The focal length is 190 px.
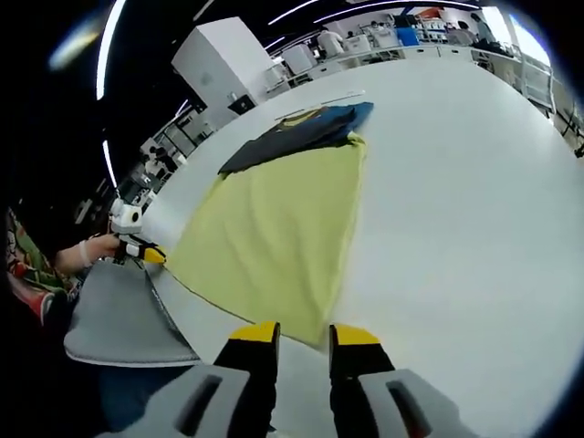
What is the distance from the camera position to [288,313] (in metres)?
0.138

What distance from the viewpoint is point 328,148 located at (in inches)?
10.08

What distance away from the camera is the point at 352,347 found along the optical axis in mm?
79

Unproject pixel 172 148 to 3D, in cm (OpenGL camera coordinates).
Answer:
(-386.3, 255.0, -443.4)

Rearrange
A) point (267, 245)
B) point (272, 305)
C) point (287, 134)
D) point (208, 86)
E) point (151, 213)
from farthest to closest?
point (208, 86), point (151, 213), point (287, 134), point (267, 245), point (272, 305)

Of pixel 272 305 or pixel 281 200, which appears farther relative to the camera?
pixel 281 200

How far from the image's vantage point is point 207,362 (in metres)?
0.140

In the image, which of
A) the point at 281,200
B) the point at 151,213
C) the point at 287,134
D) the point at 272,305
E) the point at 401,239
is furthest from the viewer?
the point at 151,213

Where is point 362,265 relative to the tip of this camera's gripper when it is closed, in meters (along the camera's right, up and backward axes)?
(0.033, 0.032, -0.005)

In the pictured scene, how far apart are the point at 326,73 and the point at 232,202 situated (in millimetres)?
2300

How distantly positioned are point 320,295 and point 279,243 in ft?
0.241

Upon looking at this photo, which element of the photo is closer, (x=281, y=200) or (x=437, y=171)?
(x=437, y=171)

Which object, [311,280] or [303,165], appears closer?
[311,280]

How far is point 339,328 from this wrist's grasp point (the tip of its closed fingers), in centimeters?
3.3

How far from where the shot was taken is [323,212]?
0.184 metres

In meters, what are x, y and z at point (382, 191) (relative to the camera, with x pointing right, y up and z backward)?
(0.075, 0.039, -0.164)

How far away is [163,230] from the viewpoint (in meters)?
0.465

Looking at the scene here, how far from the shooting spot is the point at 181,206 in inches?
19.26

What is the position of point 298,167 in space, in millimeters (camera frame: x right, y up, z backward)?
(-4, 93, -261)

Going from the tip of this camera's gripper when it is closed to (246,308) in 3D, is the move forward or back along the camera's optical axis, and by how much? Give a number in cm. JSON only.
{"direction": "forward", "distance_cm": 3.2}

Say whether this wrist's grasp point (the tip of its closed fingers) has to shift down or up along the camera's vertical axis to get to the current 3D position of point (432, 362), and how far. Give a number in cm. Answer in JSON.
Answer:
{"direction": "down", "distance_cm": 1.8}

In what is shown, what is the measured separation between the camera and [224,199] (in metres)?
0.327

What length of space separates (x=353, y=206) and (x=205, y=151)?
41.10 inches

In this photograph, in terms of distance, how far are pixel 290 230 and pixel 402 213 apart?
0.107 metres

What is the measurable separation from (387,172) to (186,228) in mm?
380

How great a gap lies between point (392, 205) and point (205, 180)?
51.5 cm

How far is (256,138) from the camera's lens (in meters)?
0.487
